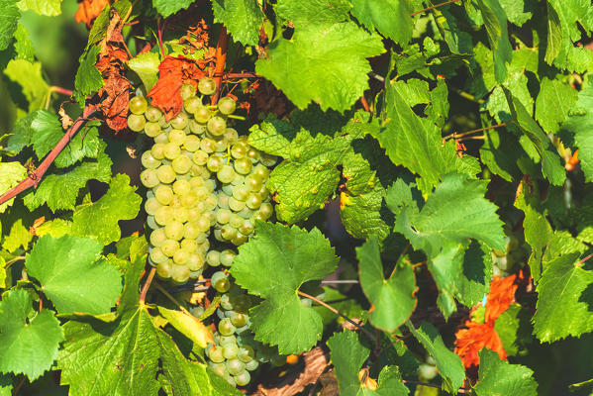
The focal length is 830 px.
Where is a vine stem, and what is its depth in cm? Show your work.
Pixel: (340, 314)
Edges: (297, 290), (374, 338)
Apparent size = √((374 − 297)² + (338 − 290)²) = 91 px
Physical size ≈ 7.9 cm
Depth = focal length × physical size ÷ apparent size = 830 × 7.9 ÷ 91 = 72.1 cm
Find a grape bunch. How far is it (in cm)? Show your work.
Pixel: (199, 184)
Edges: (191, 85), (201, 271)
Apparent size = √((201 − 191)² + (271 − 85)²) = 186 px
Physical size ≈ 16.2 cm
Depth = focal length × physical size ÷ apparent size = 830 × 16.2 ÷ 186 = 72.3 cm
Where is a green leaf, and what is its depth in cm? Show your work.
Pixel: (285, 287)
Edges: (280, 224), (286, 352)
Apparent size = √((286 − 280)² + (352 − 224)²) = 128 px
Physical size ≈ 11.0 cm
Depth = focal length × physical size ÷ apparent size = 830 × 11.0 ÷ 128 = 71.3 cm
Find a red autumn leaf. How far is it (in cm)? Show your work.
Pixel: (173, 83)
Edges: (160, 109), (187, 58)
Apparent size = √((187 − 160)² + (109 − 58)²) = 58 px
Physical size ≈ 4.9 cm
Depth = focal length × physical size ÷ apparent size = 830 × 4.9 ÷ 58 = 70.1 cm
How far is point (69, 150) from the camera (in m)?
0.748
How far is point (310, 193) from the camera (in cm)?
73.3
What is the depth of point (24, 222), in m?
0.781
